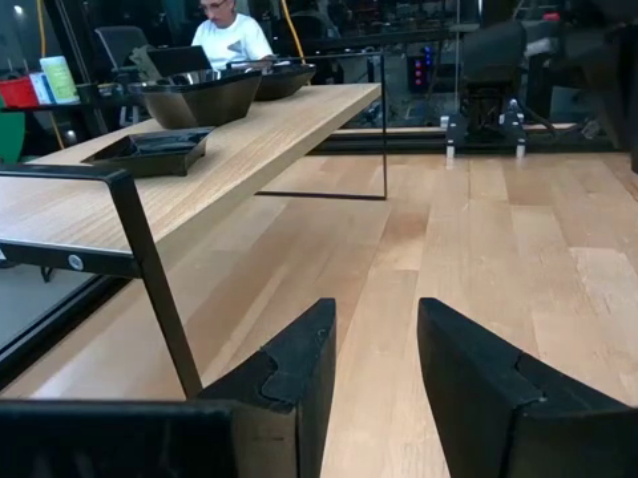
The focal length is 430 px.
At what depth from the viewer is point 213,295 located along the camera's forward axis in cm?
40.9

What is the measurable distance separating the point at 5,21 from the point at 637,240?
14.799ft

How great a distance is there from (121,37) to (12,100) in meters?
1.19

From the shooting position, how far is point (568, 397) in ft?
0.19

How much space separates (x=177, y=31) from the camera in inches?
136.79

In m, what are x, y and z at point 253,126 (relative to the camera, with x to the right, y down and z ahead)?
(-0.053, -0.092, 0.357)

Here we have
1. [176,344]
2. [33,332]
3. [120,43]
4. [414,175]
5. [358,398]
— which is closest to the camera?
[176,344]

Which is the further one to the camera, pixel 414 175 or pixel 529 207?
pixel 414 175

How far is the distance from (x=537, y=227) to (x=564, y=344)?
190 millimetres

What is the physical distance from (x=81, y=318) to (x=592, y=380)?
41.3 cm

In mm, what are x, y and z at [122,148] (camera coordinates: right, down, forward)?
(-123, -57, 276)

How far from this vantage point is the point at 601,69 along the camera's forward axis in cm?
26.5

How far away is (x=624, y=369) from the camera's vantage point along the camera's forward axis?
0.27m

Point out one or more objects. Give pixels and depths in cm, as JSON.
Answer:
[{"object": "person", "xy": [223, 27], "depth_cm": 261.6}]

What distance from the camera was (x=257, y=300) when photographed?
39.2 centimetres

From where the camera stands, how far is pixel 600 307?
1.058 feet

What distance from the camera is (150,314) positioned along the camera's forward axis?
15.49 inches

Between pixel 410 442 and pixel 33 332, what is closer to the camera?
pixel 410 442
